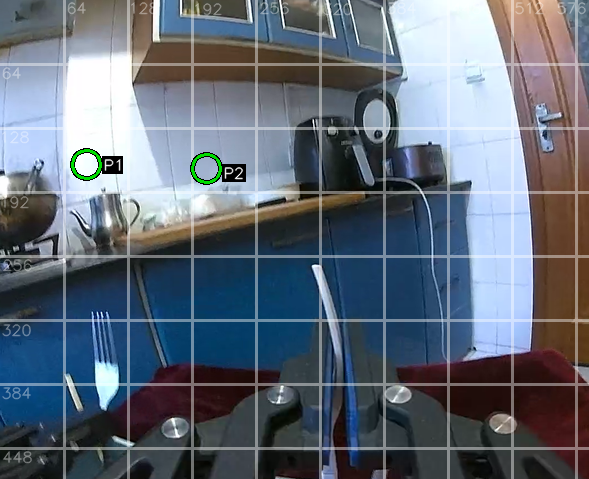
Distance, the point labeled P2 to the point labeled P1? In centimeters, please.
43.5 cm

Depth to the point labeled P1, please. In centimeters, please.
92.5 cm

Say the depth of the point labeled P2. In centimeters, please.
118.0 cm

